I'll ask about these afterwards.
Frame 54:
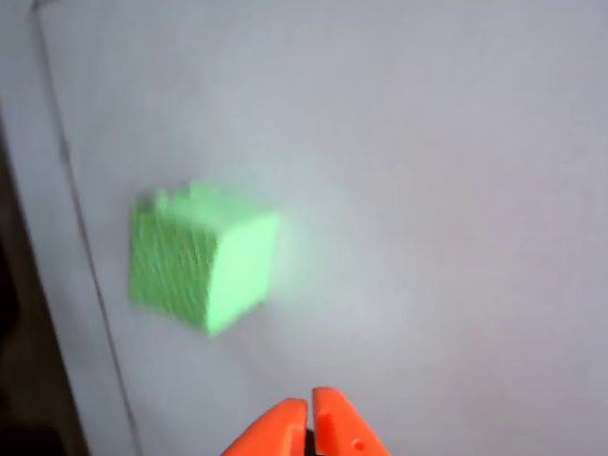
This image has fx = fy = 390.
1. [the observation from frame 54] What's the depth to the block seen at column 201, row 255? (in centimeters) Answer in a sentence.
The block seen at column 201, row 255 lies at roughly 9.5 centimeters from the camera.
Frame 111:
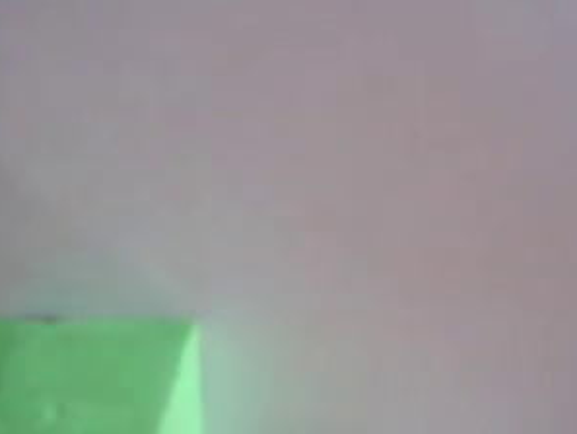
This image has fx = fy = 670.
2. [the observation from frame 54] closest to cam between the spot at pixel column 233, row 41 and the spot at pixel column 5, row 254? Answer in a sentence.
Of the spot at pixel column 233, row 41 and the spot at pixel column 5, row 254, nearest the camera position is the spot at pixel column 233, row 41.
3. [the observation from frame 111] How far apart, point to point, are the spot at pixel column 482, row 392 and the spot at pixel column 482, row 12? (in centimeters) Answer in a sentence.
Between the spot at pixel column 482, row 392 and the spot at pixel column 482, row 12, the distance is 4.6 centimeters.
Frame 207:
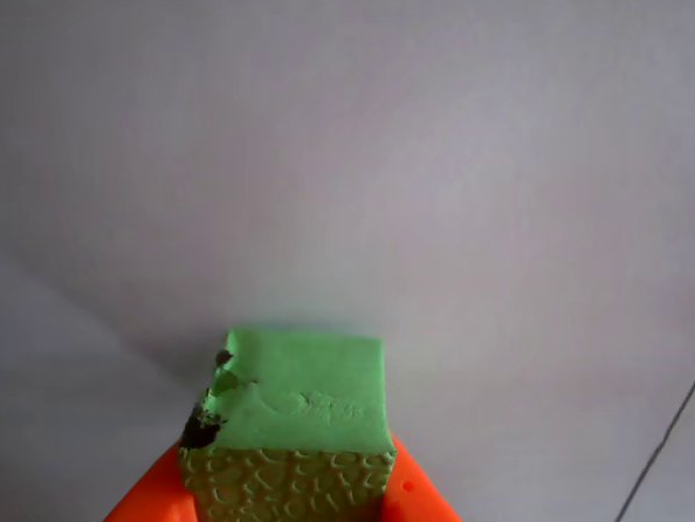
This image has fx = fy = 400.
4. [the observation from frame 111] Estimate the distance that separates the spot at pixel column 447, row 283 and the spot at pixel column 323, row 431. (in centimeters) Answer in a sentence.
The vector from the spot at pixel column 447, row 283 to the spot at pixel column 323, row 431 has a length of 2.8 centimeters.
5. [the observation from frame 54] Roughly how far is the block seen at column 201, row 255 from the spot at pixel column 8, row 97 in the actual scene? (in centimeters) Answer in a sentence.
The distance separating the block seen at column 201, row 255 and the spot at pixel column 8, row 97 is roughly 14.7 centimeters.
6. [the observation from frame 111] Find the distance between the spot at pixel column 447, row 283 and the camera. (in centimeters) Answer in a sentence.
The distance from the camera to the spot at pixel column 447, row 283 is 8.1 centimeters.
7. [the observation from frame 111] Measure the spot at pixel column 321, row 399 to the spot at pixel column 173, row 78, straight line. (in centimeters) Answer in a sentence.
The straight-line distance between the spot at pixel column 321, row 399 and the spot at pixel column 173, row 78 is 4.6 centimeters.
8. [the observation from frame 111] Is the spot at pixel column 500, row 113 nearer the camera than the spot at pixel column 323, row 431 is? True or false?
true
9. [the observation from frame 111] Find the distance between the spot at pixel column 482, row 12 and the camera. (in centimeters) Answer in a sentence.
The range from the camera to the spot at pixel column 482, row 12 is 6.7 centimeters.
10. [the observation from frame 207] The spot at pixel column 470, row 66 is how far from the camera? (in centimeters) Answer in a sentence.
Along the camera's viewing axis, the spot at pixel column 470, row 66 is 6.7 centimeters out.
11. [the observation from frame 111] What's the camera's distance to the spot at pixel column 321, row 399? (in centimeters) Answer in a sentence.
The z-distance from the camera to the spot at pixel column 321, row 399 is 9.1 centimeters.
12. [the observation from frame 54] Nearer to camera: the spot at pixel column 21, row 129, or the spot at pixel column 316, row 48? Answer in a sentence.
The nearer to the camera, of the spot at pixel column 21, row 129 and the spot at pixel column 316, row 48, is the spot at pixel column 316, row 48.
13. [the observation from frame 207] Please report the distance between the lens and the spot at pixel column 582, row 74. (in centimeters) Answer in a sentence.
From where the picture was taken, the spot at pixel column 582, row 74 is about 6.8 centimeters away.
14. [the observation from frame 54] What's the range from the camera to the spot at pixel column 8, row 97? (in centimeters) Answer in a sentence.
In camera coordinates, the spot at pixel column 8, row 97 has a depth of 17.2 centimeters.
